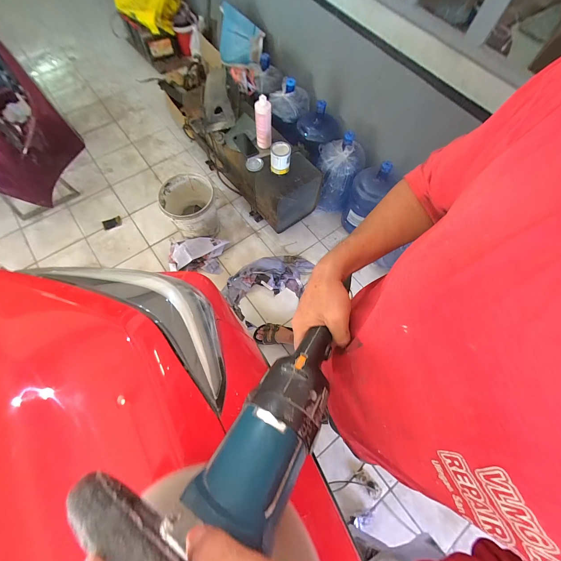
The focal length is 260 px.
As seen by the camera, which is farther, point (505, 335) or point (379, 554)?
point (379, 554)

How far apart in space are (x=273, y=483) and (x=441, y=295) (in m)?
0.231

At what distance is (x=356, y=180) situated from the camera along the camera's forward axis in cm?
148.0

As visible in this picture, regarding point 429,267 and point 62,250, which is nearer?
point 429,267

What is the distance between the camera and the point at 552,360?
15.6 cm

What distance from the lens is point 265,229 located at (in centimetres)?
167.4

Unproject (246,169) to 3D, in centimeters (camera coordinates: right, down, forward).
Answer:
(-17.2, -57.0, 131.1)

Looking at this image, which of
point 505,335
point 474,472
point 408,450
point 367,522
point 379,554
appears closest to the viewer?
point 505,335

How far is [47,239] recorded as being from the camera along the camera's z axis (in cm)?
155.5

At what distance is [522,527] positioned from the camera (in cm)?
17.6

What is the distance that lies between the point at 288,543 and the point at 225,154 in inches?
63.34

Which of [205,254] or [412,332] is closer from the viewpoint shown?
[412,332]

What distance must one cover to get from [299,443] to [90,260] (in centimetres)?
174.9

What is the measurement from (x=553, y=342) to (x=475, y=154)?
0.641ft

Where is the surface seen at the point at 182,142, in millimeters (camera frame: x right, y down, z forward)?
(-707, -999, 1844)

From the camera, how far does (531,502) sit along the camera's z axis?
16.6cm

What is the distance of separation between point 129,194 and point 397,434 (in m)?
1.984

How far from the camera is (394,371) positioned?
27.4cm

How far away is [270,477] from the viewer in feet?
0.797

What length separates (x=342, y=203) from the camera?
160.7 cm

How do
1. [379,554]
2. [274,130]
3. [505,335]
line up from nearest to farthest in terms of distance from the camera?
[505,335] < [379,554] < [274,130]

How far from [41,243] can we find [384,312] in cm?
203.9

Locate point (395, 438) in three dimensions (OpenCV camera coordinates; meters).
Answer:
(0.124, 0.171, 0.276)
